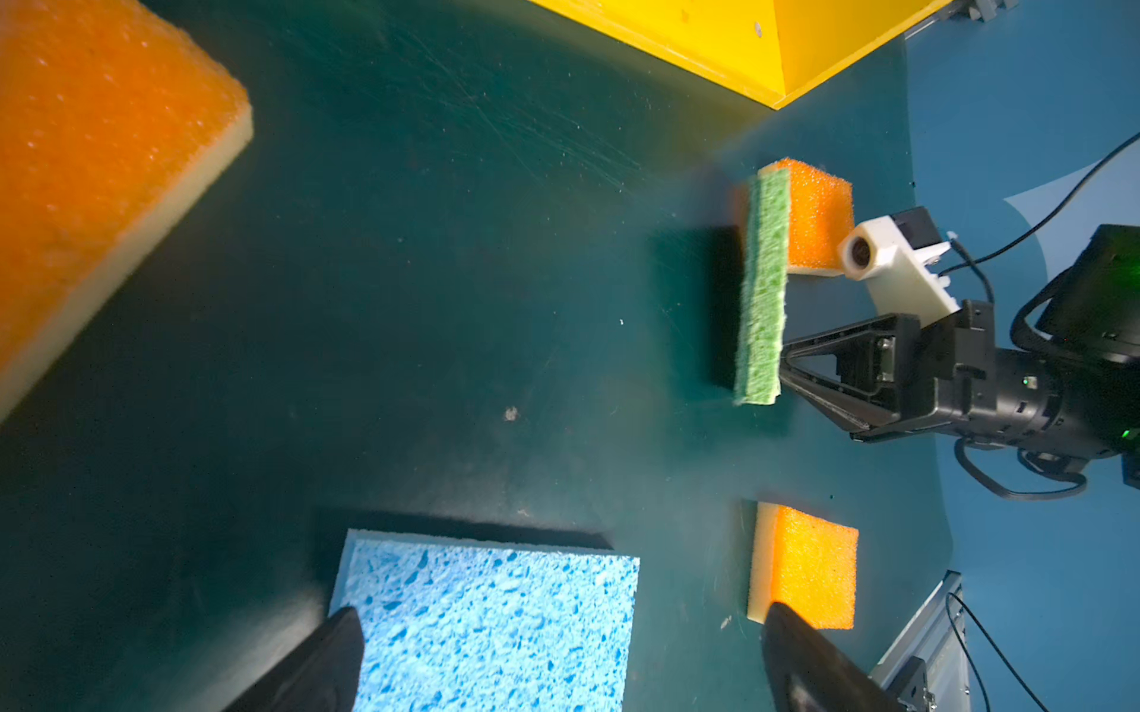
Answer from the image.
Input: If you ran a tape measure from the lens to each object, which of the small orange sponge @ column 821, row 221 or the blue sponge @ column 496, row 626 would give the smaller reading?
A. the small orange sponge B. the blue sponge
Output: B.
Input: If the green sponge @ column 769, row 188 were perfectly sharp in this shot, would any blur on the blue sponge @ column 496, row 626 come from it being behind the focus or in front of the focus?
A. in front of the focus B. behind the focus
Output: A.
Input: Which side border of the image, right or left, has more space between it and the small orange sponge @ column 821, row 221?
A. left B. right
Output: A.
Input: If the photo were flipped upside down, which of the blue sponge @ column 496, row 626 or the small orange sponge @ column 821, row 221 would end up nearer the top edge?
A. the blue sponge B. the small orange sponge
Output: A.
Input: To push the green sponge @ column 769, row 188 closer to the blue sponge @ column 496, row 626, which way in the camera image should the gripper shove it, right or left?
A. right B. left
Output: B.
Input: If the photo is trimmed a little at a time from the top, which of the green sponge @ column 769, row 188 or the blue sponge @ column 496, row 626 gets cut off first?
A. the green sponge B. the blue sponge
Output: A.
